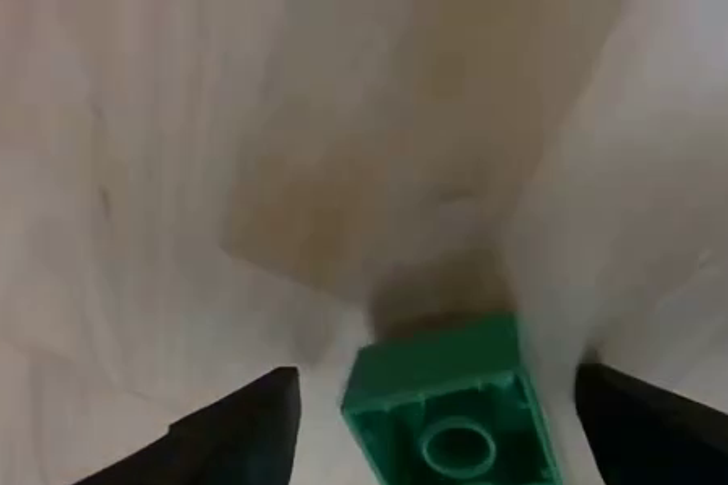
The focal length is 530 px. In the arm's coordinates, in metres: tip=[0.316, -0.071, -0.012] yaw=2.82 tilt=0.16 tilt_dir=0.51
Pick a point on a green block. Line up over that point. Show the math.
Green block: at (469, 454)
Spot straight below the gripper: (439, 384)
Error right in the image ≈ 0.005 m
Error up in the image ≈ 0.001 m
Image right, in the arm's axes = (cos(yaw), sin(yaw)) = (cos(2.82), sin(2.82)) = (-0.949, 0.316)
Image up, in the arm's axes = (-sin(yaw), cos(yaw)) = (-0.316, -0.949)
Move = error right * image right + error up * image up = 0.005 * (-0.949, 0.316) + 0.001 * (-0.316, -0.949) = (-0.005, 0.001) m
Target = tip + move = (0.316, -0.071) + (-0.005, 0.001) = (0.311, -0.070) m
Length of the move = sqrt((-0.005)^2 + 0.001^2) = 0.005 m
Lined up to begin with (within 0.02 m)? 0.005 < 0.02, so yes
